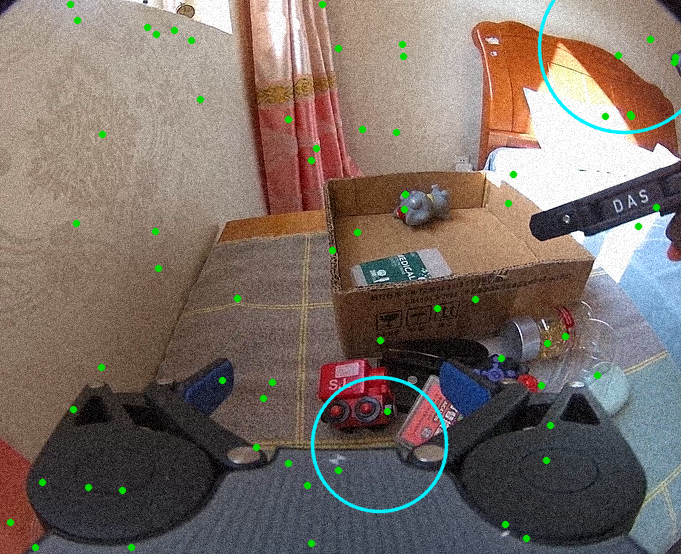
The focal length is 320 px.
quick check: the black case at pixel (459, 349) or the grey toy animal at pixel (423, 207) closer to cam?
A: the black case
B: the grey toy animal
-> A
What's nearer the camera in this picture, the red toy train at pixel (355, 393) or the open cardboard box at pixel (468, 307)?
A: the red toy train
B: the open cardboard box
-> A
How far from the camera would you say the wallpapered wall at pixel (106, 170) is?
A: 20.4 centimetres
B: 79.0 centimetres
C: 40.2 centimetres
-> A
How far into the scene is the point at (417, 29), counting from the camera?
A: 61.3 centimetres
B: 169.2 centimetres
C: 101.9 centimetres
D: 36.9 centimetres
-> C
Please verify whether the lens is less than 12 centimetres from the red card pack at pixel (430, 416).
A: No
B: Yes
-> A
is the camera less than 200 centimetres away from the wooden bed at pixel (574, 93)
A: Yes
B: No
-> A
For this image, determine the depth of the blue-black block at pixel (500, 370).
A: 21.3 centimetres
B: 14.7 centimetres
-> A
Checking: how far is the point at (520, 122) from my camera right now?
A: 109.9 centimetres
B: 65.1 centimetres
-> A
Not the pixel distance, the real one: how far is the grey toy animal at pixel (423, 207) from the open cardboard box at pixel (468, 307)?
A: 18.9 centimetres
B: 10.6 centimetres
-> A
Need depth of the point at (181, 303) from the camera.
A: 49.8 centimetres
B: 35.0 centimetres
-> B
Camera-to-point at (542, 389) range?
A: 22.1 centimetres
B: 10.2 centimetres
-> A
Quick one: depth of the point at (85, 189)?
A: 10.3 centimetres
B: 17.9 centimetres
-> B
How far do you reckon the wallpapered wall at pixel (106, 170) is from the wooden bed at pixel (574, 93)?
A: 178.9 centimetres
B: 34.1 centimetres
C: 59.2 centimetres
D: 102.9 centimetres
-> A
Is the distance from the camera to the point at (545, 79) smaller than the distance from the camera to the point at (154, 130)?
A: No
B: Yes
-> A
